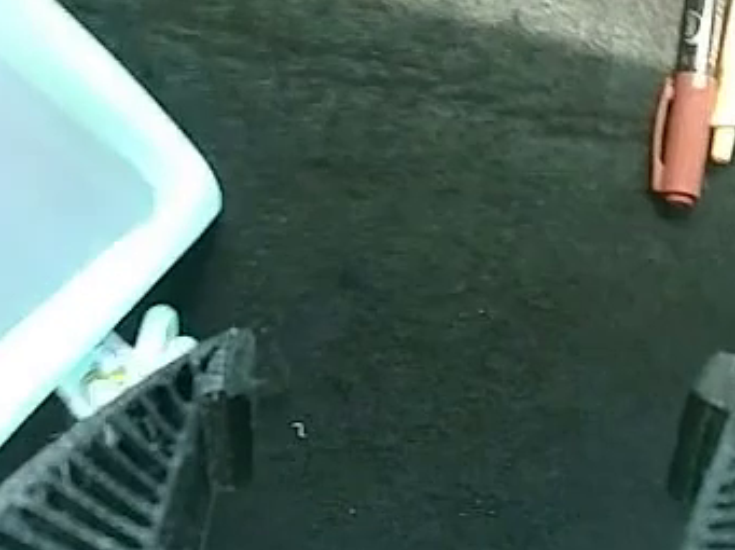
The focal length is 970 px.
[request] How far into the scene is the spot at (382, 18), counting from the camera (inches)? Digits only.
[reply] 12.3
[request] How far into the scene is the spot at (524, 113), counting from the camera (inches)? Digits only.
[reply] 12.3
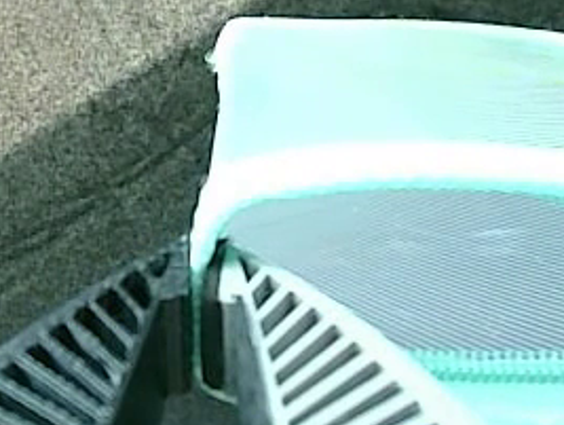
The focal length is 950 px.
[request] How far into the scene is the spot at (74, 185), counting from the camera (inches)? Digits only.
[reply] 14.3
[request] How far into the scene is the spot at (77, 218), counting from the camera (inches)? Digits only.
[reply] 14.2
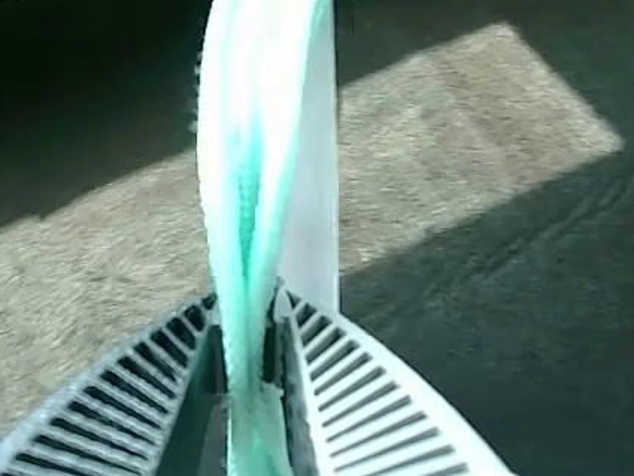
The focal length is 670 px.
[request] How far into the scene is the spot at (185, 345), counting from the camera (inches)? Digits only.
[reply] 4.6
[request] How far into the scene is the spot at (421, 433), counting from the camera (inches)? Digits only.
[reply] 3.7
